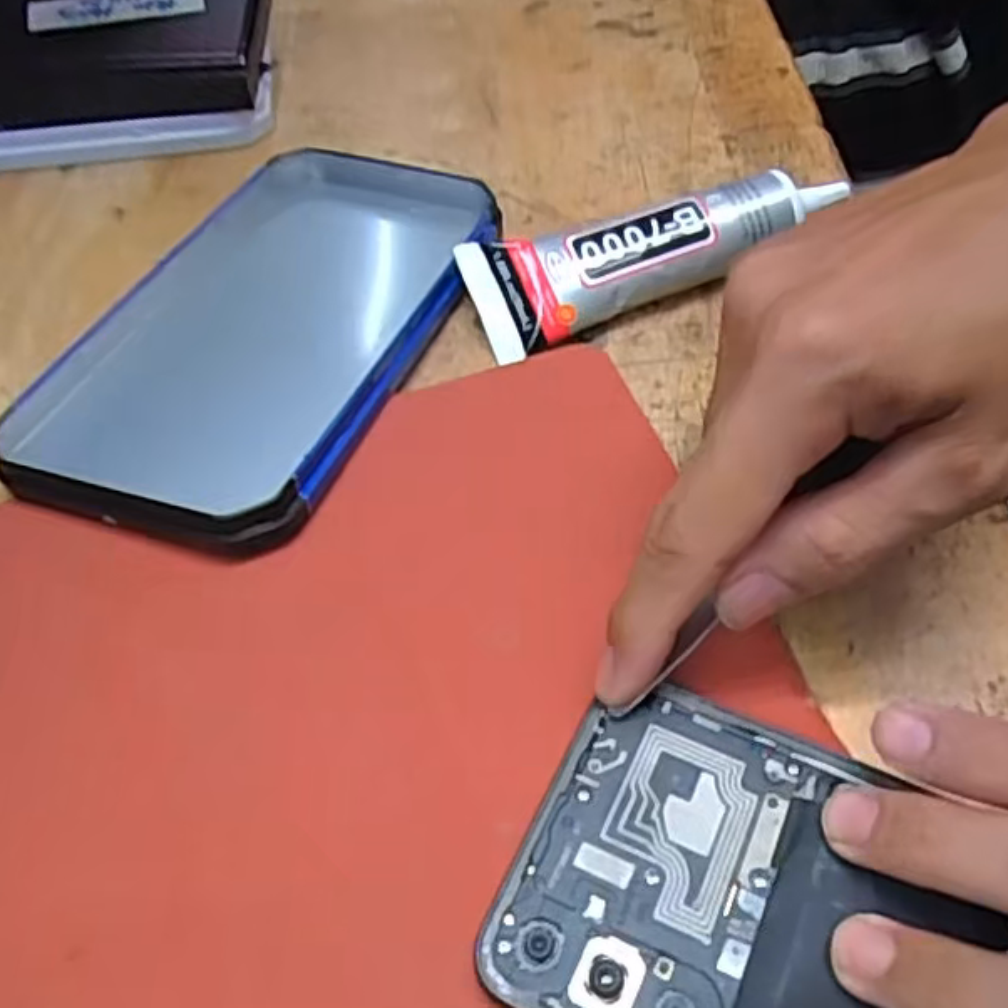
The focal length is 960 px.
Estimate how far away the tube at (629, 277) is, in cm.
33.7
